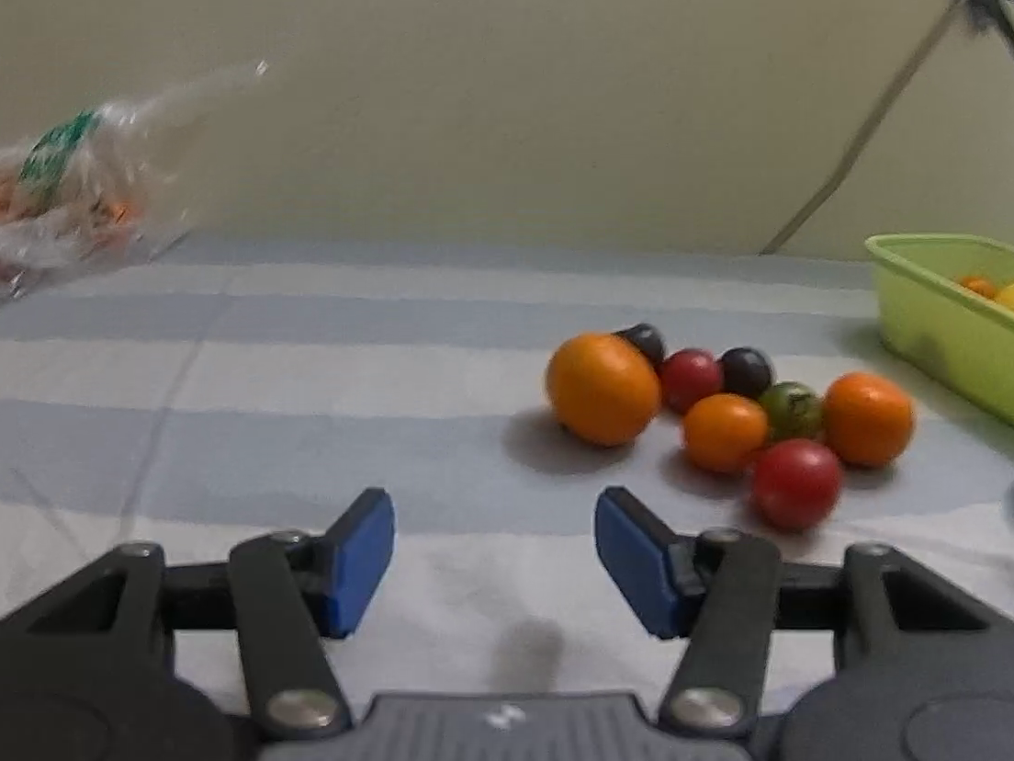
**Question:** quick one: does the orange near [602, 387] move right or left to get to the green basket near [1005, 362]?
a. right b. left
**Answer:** a

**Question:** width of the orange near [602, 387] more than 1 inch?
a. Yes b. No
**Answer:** a

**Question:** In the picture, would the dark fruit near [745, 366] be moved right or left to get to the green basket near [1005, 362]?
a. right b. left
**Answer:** a

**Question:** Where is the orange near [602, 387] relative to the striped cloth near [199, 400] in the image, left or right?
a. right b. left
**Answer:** a

